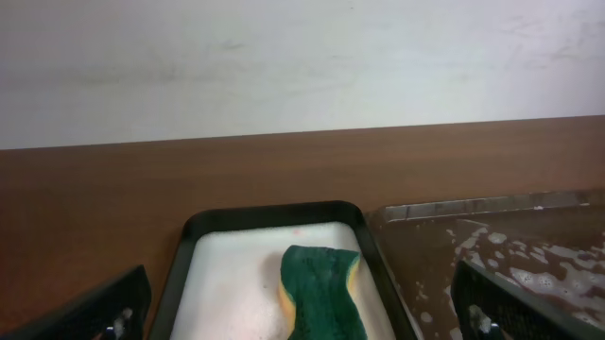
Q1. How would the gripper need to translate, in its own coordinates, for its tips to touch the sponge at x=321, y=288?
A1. Right 1.7 centimeters, then down 13.0 centimeters, then forward 11.7 centimeters.

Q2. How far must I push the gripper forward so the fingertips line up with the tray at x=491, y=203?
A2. Approx. 26.6 centimeters.

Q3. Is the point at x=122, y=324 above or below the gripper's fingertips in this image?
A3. Below.

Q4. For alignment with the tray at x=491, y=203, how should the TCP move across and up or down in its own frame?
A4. Right 24.5 centimeters, then down 14.0 centimeters.

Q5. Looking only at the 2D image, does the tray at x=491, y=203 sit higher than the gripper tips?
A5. Yes.

